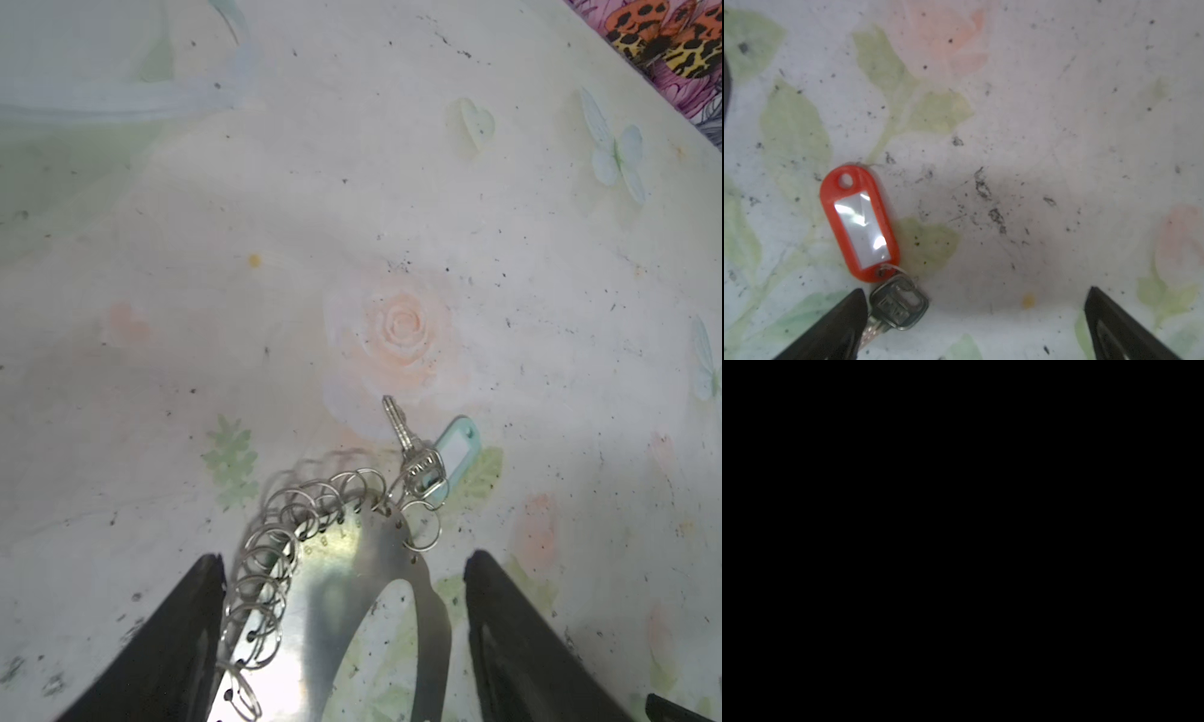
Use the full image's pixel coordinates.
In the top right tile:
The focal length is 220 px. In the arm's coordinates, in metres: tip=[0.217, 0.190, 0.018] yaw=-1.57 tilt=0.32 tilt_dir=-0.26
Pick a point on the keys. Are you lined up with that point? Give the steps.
Keys: pixel (898, 303)
Going straight down, the gripper lands at: (971, 282)
Gap right in the picture ≈ -0.033 m
Gap up in the picture ≈ -0.006 m
Picture right, in the arm's axes = (cos(yaw), sin(yaw)) = (cos(-1.57), sin(-1.57)) = (0.001, -1.000)
Picture up, in the arm's axes = (-sin(yaw), cos(yaw)) = (1.000, 0.001)
Move = gap right * picture right + gap up * picture up = -0.033 * (0.001, -1.000) + (-0.006) * (1.000, 0.001) = (-0.006, 0.033) m
New position = tip + move = (0.217, 0.190) + (-0.006, 0.033) = (0.211, 0.223) m
Distance to move = sqrt((-0.006)^2 + 0.033^2) = 0.034 m
Lined up (within 0.02 m)? 0.034 >= 0.02, so no
